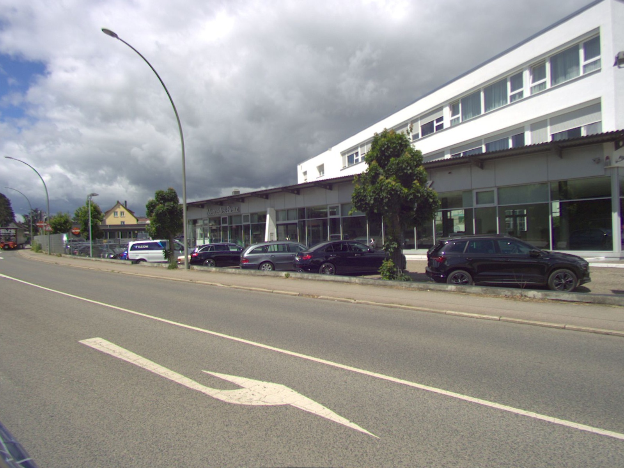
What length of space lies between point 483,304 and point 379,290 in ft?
9.34

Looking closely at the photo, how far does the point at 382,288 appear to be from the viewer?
427 inches

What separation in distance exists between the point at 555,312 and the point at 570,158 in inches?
530

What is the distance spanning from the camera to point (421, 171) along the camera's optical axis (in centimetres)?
1222

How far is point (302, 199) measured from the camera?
29.9 meters

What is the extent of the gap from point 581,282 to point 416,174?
5267mm

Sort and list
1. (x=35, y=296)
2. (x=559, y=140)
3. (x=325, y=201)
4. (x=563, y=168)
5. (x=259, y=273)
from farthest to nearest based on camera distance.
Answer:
1. (x=325, y=201)
2. (x=563, y=168)
3. (x=559, y=140)
4. (x=259, y=273)
5. (x=35, y=296)

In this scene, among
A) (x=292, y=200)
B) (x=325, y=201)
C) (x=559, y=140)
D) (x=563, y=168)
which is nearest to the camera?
(x=559, y=140)

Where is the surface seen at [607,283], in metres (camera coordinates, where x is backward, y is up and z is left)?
(-11.85, -1.43, -8.80)

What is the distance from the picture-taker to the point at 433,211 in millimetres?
12975

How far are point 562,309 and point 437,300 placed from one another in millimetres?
2339

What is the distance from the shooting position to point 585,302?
26.8 ft

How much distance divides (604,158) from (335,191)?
15.1 meters

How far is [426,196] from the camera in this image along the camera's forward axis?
12.6m

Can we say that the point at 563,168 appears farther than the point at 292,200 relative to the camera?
No

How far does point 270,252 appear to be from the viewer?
1719 cm

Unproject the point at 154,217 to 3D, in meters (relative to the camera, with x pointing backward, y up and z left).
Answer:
(-23.81, 1.03, 9.75)

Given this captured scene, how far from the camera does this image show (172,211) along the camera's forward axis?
2442cm

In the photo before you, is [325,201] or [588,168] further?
[325,201]

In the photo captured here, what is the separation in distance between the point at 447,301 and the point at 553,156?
13516 millimetres

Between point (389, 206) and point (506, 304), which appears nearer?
point (506, 304)

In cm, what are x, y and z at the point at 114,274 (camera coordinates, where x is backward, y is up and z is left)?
(-1763, -183, 908)

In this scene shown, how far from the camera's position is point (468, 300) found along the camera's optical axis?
8.66m
